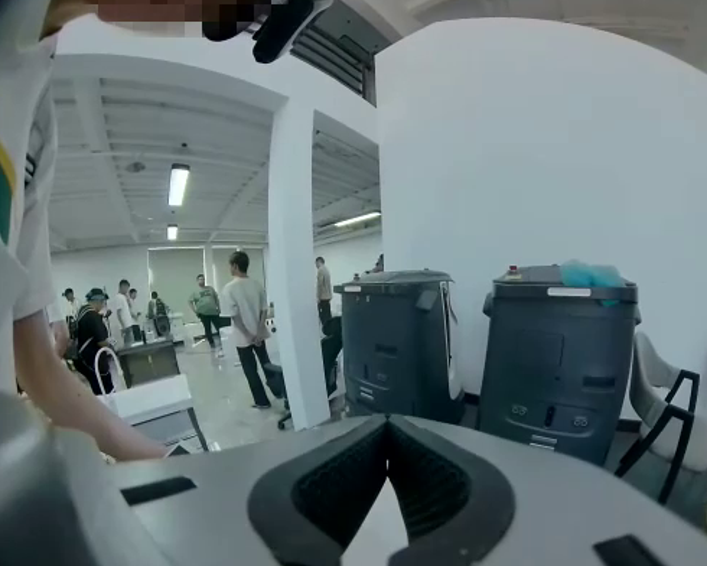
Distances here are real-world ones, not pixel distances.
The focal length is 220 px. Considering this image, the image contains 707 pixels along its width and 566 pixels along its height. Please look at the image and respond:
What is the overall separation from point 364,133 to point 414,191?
29.30 inches

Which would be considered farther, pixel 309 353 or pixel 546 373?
pixel 309 353

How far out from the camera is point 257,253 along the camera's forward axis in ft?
15.30

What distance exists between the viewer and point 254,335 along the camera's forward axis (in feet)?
6.91

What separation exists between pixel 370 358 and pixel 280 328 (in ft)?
2.21

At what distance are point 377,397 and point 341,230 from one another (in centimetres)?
416.4

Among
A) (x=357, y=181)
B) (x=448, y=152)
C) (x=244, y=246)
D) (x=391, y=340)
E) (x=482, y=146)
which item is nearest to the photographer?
(x=391, y=340)

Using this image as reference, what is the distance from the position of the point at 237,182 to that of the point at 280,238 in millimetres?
2346

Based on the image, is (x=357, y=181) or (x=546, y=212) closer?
(x=546, y=212)

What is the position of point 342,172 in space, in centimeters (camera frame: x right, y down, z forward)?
(-18.2, -158.3, 301.3)

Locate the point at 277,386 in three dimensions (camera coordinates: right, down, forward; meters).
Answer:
(-0.678, 0.875, 1.745)

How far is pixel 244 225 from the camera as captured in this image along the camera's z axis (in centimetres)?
445.0

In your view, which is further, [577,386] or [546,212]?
[546,212]

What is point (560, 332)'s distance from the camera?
1.594 ft

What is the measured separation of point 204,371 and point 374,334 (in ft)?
11.30

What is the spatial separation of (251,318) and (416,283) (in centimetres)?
175.8

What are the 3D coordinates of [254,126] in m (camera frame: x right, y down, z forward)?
(-1.001, -1.537, 1.883)

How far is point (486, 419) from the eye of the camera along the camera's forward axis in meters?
0.68

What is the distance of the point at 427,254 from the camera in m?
1.68

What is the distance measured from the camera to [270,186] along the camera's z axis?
1447 mm

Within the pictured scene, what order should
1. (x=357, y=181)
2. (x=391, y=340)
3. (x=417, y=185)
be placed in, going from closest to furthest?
(x=391, y=340), (x=417, y=185), (x=357, y=181)

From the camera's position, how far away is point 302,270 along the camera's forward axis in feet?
4.61

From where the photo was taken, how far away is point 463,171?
1.43 meters
